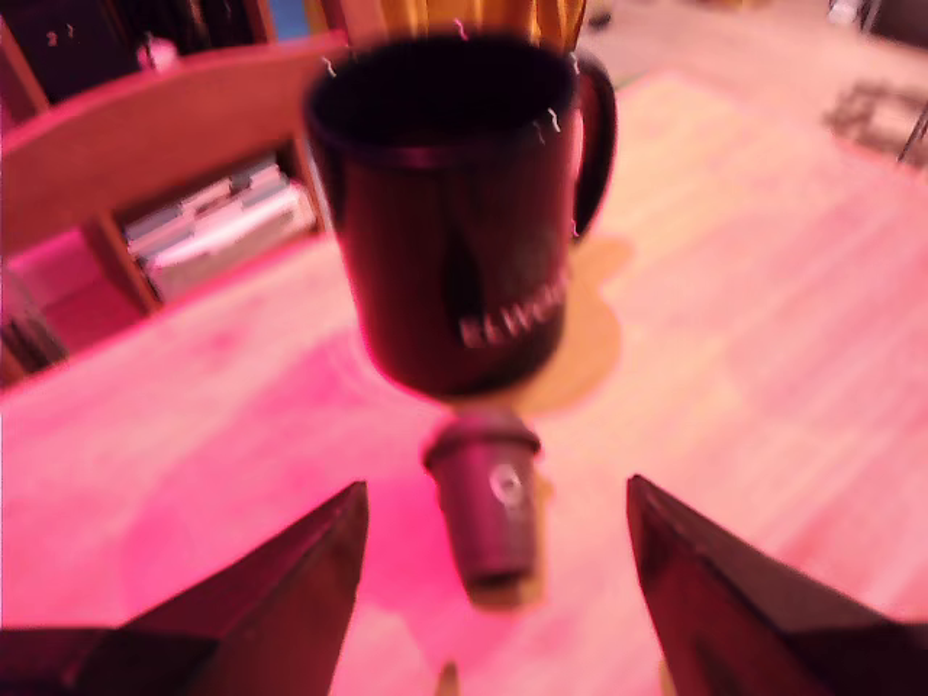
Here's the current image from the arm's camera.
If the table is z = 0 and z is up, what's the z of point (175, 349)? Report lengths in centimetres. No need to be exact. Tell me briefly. Its height is 0cm.
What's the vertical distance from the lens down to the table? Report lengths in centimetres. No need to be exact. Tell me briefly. It's 18cm up.
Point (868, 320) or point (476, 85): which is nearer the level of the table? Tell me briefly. It's point (868, 320).
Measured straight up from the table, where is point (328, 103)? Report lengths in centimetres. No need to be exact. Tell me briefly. It's 9cm up.
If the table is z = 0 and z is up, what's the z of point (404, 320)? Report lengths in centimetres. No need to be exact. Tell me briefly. Its height is 4cm.
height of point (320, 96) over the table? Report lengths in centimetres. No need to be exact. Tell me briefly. It's 9cm up.
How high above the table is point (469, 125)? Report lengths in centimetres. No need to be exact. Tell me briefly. It's 7cm up.
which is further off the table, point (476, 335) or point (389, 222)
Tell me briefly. It's point (389, 222).
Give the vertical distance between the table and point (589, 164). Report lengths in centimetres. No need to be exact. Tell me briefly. It's 4cm up.
